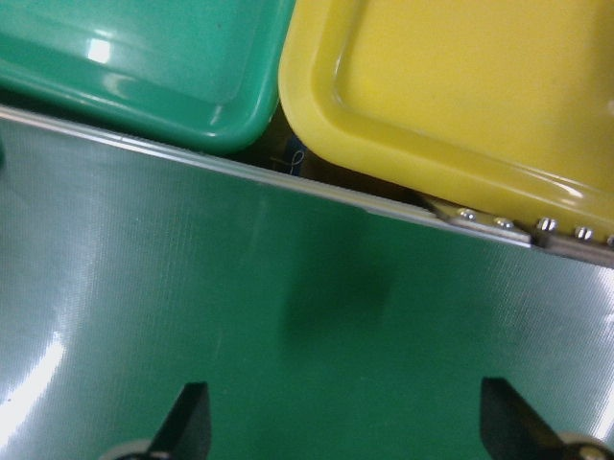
Q: If air were blown at the green tray at (176, 72) from the photo's middle outward, which way would the green tray at (176, 72) be pushed, right or left?
A: Left
Q: If this photo were flipped vertically, which side would the green tray at (176, 72) be on, left or right?
A: Left
